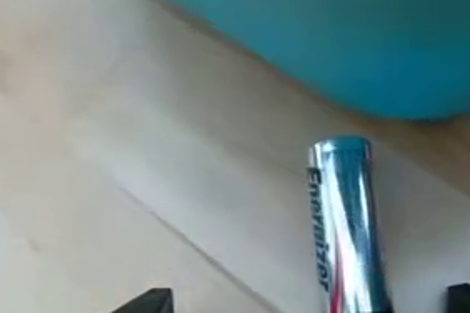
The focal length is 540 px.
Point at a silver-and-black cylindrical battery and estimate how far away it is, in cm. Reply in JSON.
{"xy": [359, 312], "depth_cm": 9.8}
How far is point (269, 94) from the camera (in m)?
0.12
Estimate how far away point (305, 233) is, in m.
0.11
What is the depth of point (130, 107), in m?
0.12
